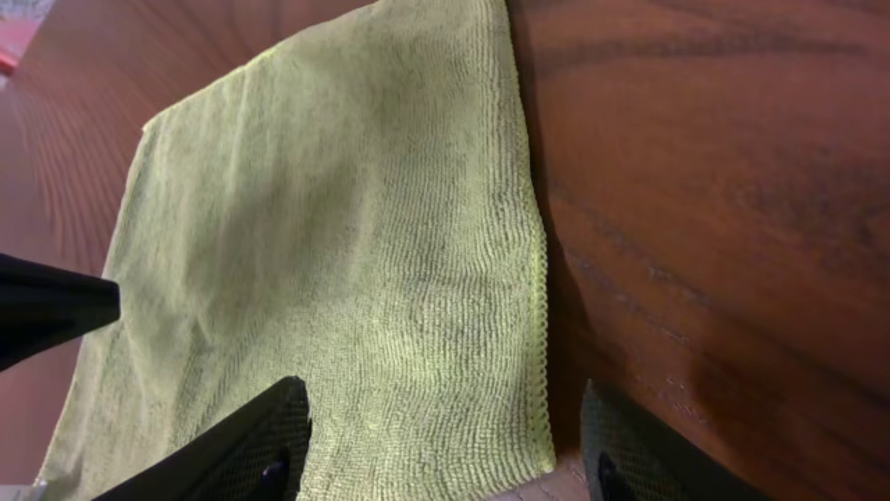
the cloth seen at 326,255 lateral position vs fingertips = left by 5.0 centimeters
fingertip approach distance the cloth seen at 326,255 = 10.4 centimeters
